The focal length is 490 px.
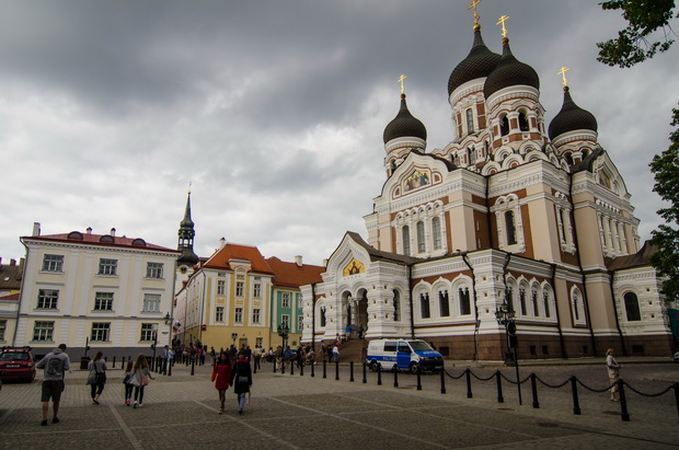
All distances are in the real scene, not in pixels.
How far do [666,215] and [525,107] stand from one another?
1961 cm

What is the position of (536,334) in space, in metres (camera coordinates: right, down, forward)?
(12.17, 6.78, 30.06)

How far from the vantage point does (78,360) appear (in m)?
37.5

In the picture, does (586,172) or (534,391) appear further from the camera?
(586,172)

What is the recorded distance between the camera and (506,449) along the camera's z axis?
816 cm

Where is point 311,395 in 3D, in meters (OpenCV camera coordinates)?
(-0.88, 5.38, 15.30)

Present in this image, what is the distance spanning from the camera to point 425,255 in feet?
121

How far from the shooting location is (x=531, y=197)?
34938 millimetres

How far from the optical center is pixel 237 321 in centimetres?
5169

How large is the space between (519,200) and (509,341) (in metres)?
23.4

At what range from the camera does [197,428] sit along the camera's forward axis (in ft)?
32.6

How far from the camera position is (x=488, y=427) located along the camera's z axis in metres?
10.0

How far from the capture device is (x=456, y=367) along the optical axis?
25422 mm

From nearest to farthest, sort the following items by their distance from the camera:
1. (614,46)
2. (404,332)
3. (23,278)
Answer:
(614,46) → (404,332) → (23,278)

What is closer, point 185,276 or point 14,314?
point 14,314

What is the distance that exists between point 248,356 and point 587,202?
3283 centimetres

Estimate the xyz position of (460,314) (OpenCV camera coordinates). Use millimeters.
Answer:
(7422, 5508, 29781)

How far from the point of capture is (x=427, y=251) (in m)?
36.8

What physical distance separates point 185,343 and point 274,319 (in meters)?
11.9

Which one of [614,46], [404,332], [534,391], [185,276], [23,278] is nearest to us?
[614,46]

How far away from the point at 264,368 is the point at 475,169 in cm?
2455

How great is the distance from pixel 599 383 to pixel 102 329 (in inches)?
1411

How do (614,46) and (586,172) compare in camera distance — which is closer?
(614,46)
